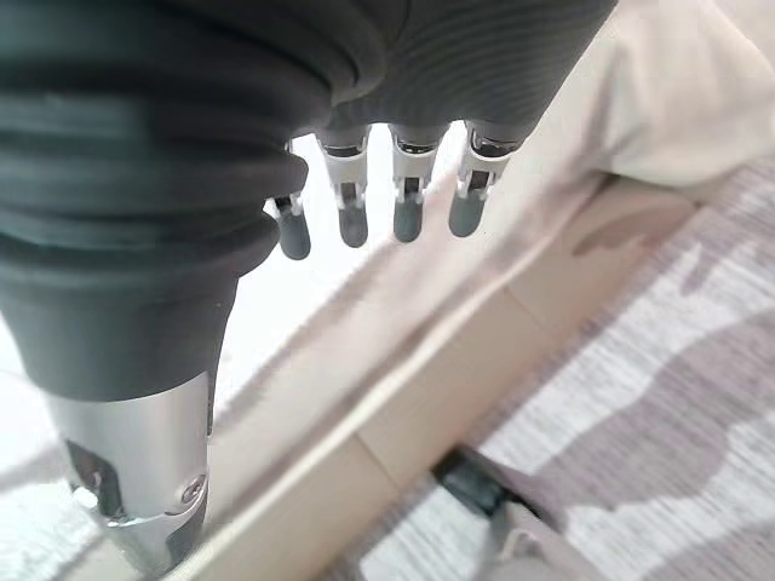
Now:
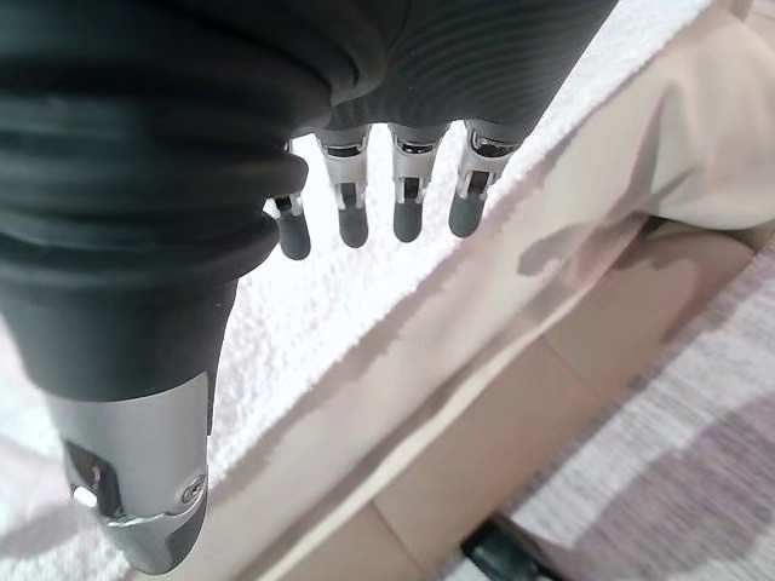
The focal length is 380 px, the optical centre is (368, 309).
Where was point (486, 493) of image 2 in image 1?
[454, 423]
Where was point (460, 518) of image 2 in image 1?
[432, 445]
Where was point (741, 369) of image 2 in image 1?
[685, 316]
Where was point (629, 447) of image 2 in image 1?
[582, 386]
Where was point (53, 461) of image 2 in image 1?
hidden
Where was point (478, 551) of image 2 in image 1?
[449, 478]
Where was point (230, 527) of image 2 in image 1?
[231, 454]
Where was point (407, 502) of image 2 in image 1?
[385, 434]
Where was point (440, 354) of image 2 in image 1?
[413, 300]
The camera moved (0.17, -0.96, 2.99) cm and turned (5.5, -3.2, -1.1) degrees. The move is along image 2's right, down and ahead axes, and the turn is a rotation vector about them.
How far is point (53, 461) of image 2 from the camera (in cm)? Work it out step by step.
In image 1: hidden, so can't triangulate
Estimated depth ≈ 20.6 cm
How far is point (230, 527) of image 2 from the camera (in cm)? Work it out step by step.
In image 1: (231, 454)
Lens distortion: small
With the camera's turn undone = (231, 454) rotated by (-5.5, 3.2, 1.1) degrees = (246, 492)
Shift in y = 492 − 527 = -35 px
Pixels from centre = 492 − 309 = 183 px
Depth = (focal length × move down − pixels from centre × move ahead) ÷ shift = (380 × (-0.96) − 183 × 2.99) ÷ (-35) = (-364.8 − 547.17) ÷ (-35) = -911.97 ÷ (-35) = 26.1 cm
